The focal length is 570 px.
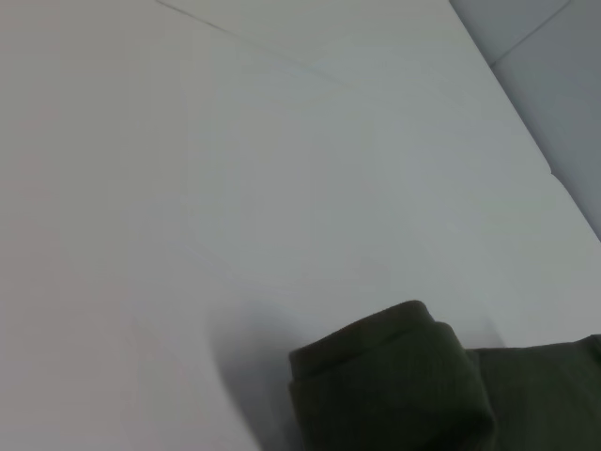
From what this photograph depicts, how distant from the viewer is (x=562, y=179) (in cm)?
75.7

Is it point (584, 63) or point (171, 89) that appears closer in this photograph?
point (171, 89)

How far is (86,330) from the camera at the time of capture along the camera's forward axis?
178 millimetres

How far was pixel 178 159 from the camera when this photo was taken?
25.0 cm

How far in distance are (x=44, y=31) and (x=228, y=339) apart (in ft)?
0.483

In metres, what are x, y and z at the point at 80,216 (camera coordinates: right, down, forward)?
(-0.074, -0.004, 0.199)

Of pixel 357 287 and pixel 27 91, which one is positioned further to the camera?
pixel 357 287

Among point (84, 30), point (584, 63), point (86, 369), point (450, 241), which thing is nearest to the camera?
point (86, 369)

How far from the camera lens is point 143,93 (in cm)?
25.8

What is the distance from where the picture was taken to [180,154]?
0.253 metres

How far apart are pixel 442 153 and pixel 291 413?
33.0 cm

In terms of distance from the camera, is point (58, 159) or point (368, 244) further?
point (368, 244)

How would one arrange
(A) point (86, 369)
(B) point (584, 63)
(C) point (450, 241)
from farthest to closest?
(B) point (584, 63), (C) point (450, 241), (A) point (86, 369)

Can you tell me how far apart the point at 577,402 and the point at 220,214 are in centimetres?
19.8

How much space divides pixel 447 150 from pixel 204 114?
0.285 meters

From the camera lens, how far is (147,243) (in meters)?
0.213

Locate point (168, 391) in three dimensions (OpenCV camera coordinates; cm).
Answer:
(-4.0, 5.2, 18.5)

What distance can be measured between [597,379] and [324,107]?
0.737 feet

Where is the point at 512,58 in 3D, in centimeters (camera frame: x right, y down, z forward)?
(30.5, -23.9, 80.9)

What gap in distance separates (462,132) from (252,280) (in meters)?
0.389

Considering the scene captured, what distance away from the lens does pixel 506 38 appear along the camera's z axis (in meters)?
0.815

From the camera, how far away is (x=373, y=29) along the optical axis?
21.39 inches

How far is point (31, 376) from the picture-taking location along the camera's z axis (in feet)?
0.521
